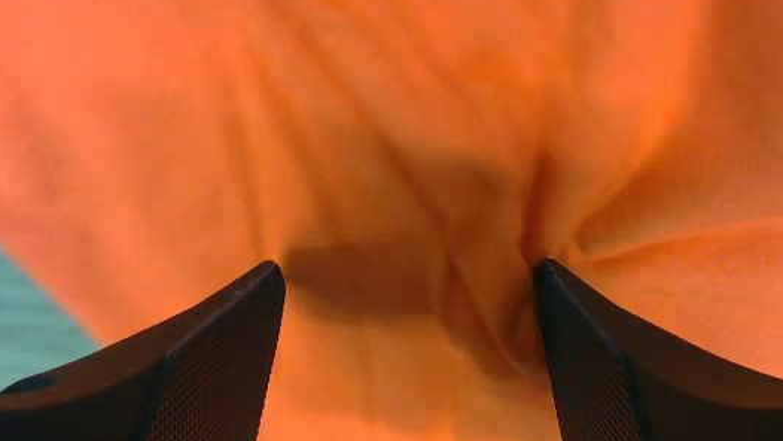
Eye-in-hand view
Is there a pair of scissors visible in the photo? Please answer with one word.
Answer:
No
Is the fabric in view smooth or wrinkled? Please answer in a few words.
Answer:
Wrinkled, with several creases
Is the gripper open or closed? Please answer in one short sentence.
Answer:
The gripper is open.
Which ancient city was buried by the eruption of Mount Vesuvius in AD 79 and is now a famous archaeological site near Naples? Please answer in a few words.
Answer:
Pompeii
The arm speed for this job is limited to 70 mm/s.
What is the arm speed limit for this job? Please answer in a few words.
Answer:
70 mm/s
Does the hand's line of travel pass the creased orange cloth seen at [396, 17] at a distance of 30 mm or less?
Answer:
No
